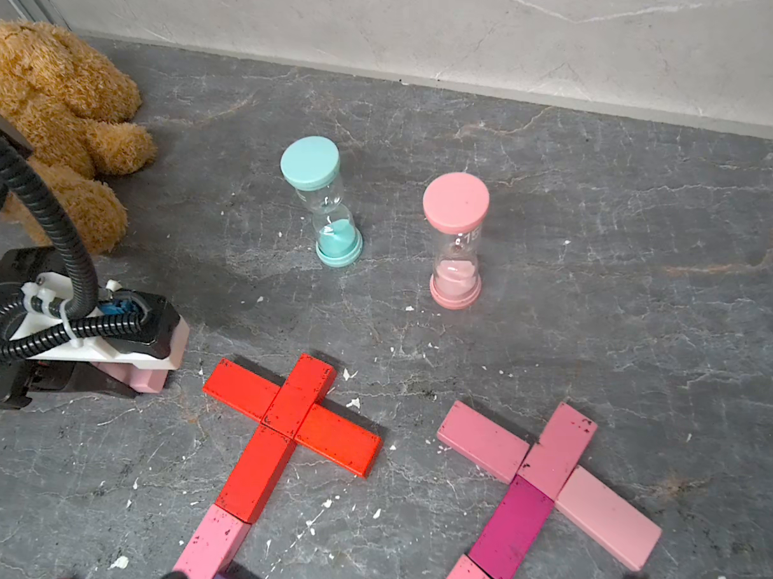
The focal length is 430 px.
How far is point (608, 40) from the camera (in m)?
0.419
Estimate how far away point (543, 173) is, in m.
0.413
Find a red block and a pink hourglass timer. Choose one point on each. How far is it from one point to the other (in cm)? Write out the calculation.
Red block: at (249, 488), depth ≈ 30.4 cm
Pink hourglass timer: at (456, 194), depth ≈ 28.5 cm
Offset across the image ≈ 23.8 cm
Depth offset = 30.4 − 28.5 = 1.9 cm
Total distance = √(offset across the image² + depth offset²) = √(23.8² + 1.9²) = 23.9 cm
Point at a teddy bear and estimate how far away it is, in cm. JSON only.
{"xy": [53, 86], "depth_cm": 45.0}
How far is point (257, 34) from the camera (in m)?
0.550
